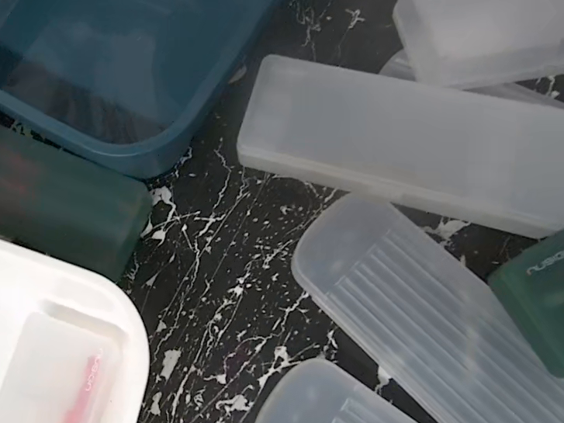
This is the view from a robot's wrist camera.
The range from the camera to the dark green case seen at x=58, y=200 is 35.1cm.
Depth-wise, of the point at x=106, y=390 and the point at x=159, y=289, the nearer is the point at x=106, y=390.
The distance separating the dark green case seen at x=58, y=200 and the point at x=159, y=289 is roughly 9.4cm.
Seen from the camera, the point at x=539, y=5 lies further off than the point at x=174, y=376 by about 6.2cm.
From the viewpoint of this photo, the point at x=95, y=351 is 31.9cm away.
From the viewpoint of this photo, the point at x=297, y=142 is 36.1cm away.
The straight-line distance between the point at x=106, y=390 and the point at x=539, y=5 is 35.2cm.
